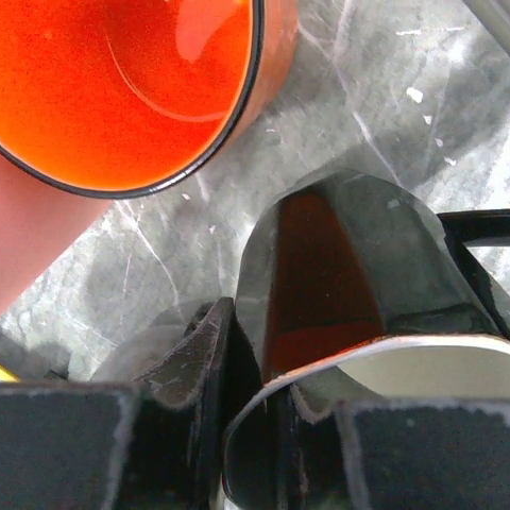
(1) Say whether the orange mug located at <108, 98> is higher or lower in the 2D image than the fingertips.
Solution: Higher
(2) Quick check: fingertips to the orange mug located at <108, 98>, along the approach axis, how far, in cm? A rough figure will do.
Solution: Roughly 6 centimeters
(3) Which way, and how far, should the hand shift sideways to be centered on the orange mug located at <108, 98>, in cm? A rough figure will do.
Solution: 6 centimeters left
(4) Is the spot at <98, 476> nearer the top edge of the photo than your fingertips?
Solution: No
